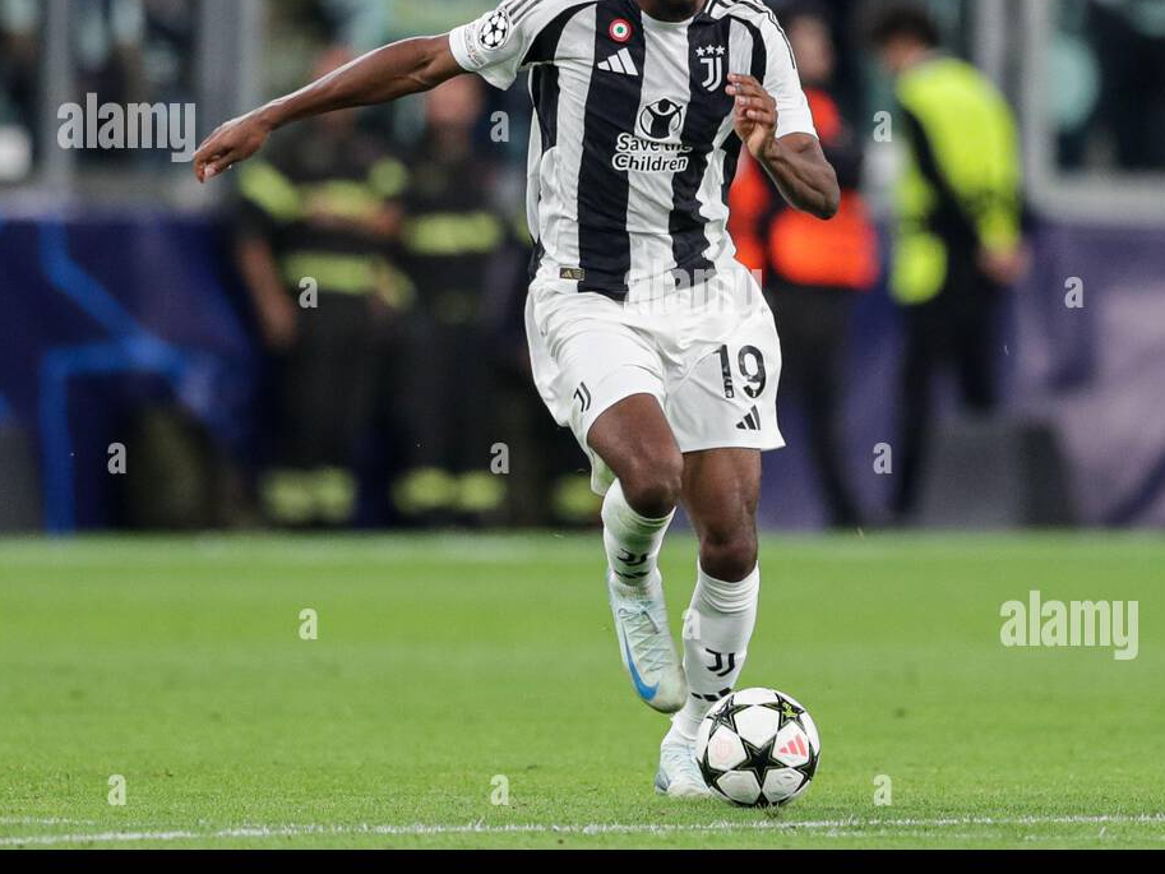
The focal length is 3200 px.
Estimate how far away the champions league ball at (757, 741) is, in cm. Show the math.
Endpoints: (695, 748), (820, 748)
Physical size: about 31.2 cm
Apparent size = 820 - 695 = 125 px
Distance from the camera = focal length * physical size / apparent size = 3200 * 31.2 / 125 = 798.7 cm
